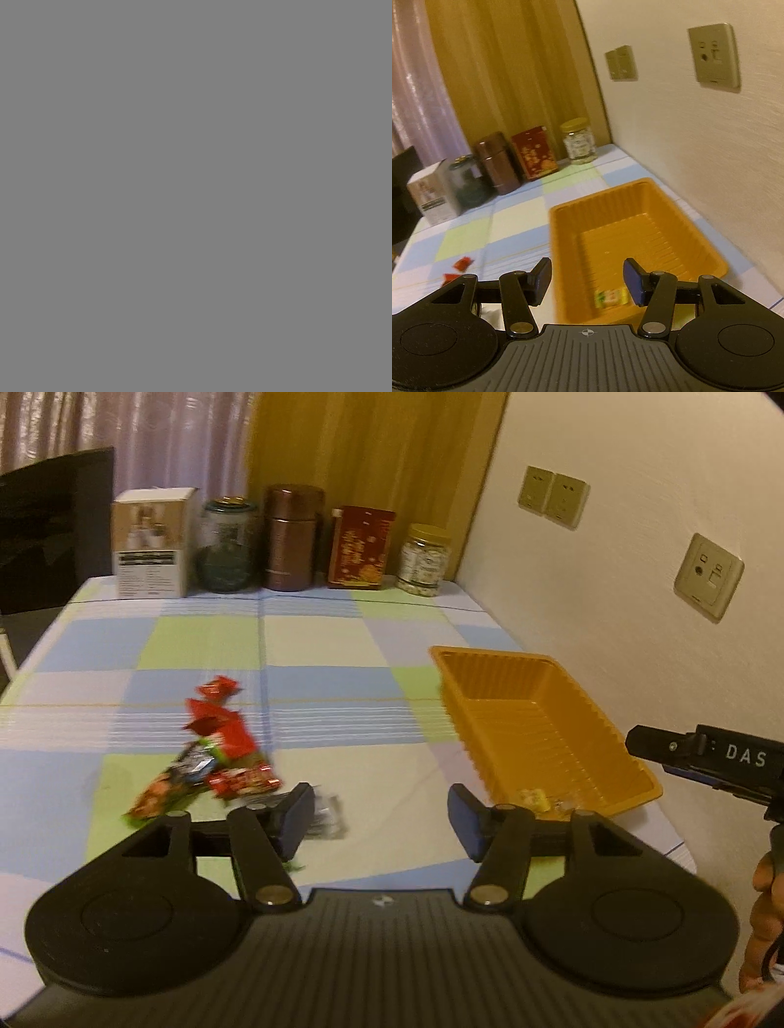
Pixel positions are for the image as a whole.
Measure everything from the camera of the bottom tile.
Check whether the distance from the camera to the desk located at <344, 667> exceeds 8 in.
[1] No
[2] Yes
2

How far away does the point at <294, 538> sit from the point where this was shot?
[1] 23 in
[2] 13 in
1

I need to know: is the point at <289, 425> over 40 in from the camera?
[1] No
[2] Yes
1

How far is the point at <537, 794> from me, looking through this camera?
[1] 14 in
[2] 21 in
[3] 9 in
1

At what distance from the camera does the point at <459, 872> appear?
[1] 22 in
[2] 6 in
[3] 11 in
3

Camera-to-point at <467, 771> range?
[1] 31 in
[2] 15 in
2

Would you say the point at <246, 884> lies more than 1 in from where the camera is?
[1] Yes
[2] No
1

